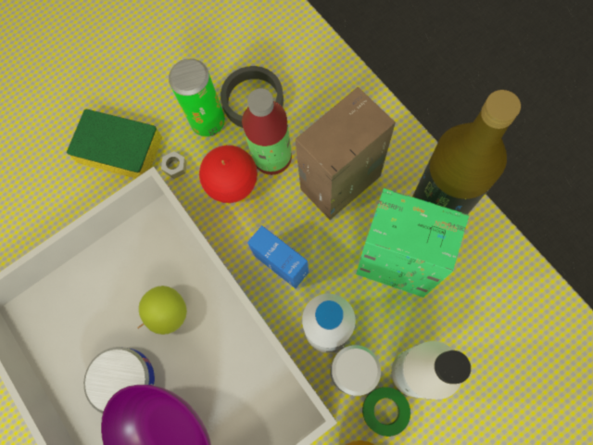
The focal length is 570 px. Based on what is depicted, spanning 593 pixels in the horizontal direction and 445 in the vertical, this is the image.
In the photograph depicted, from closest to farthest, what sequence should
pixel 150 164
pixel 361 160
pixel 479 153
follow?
1. pixel 479 153
2. pixel 361 160
3. pixel 150 164

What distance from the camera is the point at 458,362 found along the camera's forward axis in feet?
1.708

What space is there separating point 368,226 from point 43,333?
18.60 inches

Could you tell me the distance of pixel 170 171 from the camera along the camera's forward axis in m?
0.816

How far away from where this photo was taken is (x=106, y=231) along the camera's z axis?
2.626 ft

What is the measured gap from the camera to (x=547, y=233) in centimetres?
165.2

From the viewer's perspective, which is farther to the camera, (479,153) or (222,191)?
(222,191)

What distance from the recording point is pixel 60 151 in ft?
2.792

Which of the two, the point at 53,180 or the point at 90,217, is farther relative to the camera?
the point at 53,180

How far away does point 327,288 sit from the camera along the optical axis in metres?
0.776

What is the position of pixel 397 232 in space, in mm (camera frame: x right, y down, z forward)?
(107, 10, 608)

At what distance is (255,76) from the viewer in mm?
863

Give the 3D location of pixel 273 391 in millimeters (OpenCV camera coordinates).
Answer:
(-30, 220, 739)

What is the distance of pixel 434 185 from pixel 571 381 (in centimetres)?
31.7

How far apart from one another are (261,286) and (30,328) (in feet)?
1.065

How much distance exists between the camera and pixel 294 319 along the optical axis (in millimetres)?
767

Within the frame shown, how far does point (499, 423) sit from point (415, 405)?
105 mm
